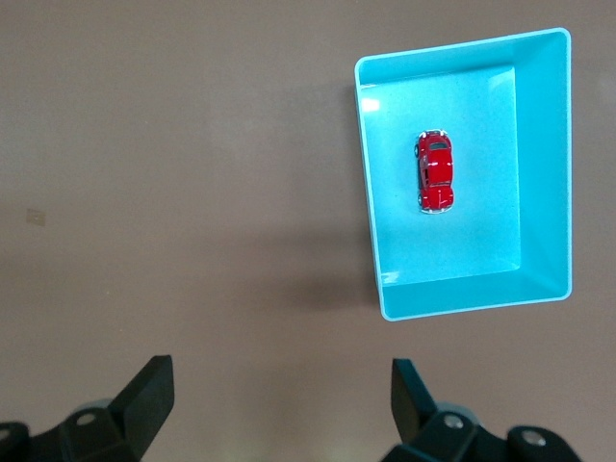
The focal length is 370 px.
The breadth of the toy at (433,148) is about 4.4 cm.
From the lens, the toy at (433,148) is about 49.8 cm away.
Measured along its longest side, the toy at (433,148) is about 11.4 cm.
